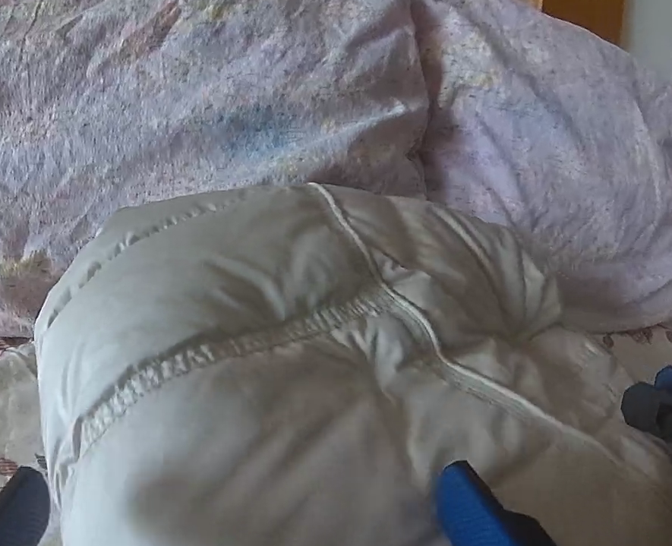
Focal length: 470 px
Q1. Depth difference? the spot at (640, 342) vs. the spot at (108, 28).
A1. 14.0 cm.

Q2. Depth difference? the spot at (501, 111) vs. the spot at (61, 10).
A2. 11.2 cm.

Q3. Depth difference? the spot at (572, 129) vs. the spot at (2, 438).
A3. 18.6 cm.

